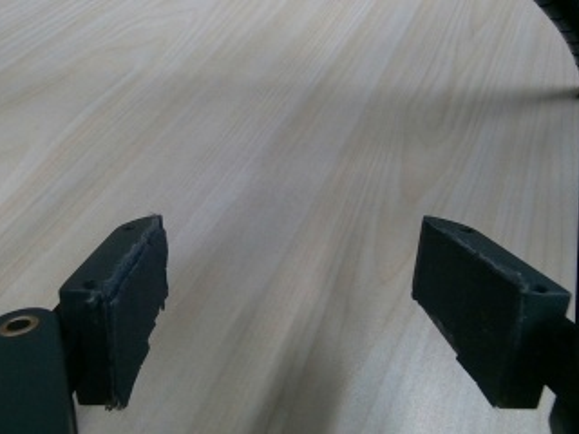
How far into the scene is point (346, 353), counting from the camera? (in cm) 13.6 centimetres or so.
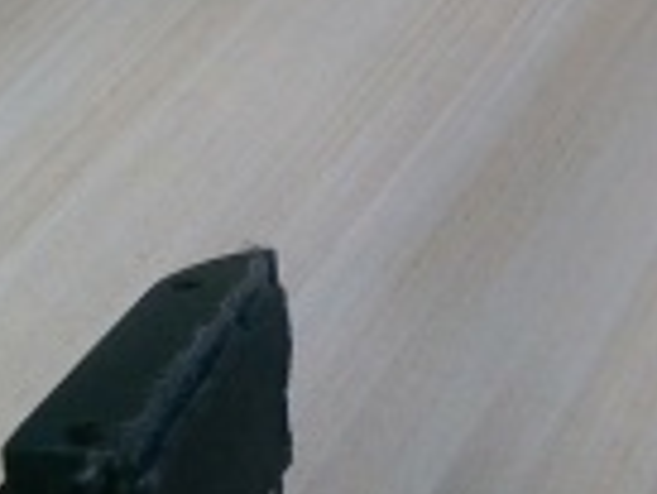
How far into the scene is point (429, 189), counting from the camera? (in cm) 15.9 centimetres or so.
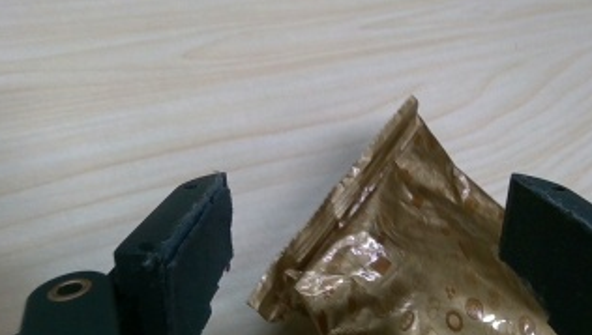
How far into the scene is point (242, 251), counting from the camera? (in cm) 14.4 centimetres or so.
